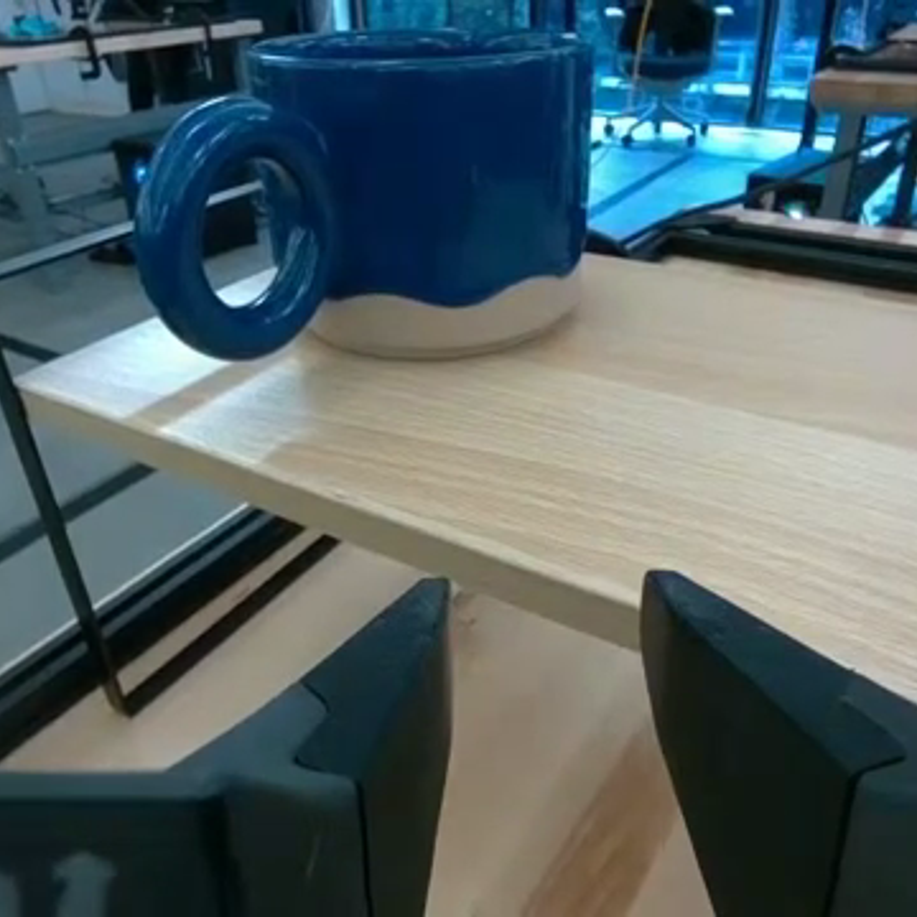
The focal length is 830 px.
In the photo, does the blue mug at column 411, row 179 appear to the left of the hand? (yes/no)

Yes.

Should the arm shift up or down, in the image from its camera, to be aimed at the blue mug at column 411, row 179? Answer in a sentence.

I'd say up.

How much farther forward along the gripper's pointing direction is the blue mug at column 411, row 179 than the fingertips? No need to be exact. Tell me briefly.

Approx. 144 mm.

